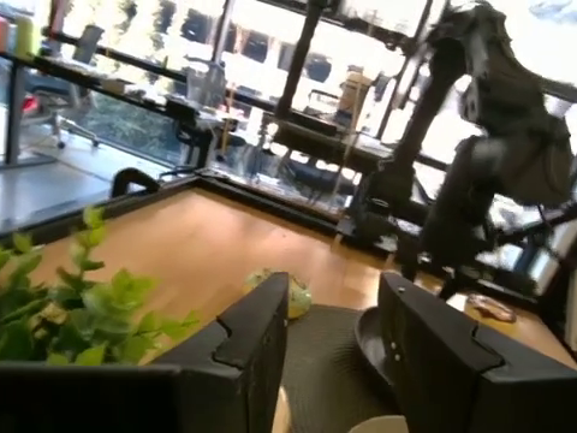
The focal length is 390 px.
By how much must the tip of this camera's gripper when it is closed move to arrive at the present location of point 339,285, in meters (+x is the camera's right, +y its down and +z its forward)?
(0.062, 0.080, 0.453)

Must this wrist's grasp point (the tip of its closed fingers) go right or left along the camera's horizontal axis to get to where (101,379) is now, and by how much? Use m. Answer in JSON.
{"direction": "left", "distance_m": 0.028}

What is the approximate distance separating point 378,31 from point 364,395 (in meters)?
1.08

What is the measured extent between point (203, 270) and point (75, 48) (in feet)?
9.11

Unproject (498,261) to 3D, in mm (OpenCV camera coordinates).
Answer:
(216, 47, 395)

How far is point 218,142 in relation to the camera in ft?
6.78

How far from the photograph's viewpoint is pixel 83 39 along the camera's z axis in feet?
8.41

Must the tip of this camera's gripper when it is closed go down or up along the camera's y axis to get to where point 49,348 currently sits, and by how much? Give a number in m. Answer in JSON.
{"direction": "down", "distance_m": 0.027}

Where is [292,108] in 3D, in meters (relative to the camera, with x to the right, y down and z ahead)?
(0.012, -0.302, 1.096)

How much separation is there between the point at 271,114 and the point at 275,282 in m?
1.04

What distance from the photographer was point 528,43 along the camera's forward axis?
2.57 metres

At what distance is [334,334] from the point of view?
43.4 centimetres

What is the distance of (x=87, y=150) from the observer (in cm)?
269.6

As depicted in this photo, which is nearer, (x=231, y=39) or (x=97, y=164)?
(x=97, y=164)

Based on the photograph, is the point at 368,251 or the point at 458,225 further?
the point at 368,251

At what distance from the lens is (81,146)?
9.046ft

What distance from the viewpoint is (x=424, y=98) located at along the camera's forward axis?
2.122ft

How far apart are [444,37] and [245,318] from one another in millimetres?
626

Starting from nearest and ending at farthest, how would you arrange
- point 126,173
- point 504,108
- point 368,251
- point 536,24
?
point 504,108
point 126,173
point 368,251
point 536,24

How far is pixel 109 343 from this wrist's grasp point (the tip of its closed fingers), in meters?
0.10

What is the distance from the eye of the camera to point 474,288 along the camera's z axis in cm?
72.2

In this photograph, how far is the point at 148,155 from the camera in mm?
2986

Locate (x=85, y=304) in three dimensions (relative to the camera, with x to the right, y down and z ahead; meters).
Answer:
(-0.076, 0.033, 0.147)

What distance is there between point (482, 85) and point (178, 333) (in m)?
0.37

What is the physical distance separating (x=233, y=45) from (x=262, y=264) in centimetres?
280.8

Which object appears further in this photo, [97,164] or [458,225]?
[97,164]

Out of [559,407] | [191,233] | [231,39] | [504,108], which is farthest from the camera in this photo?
[231,39]
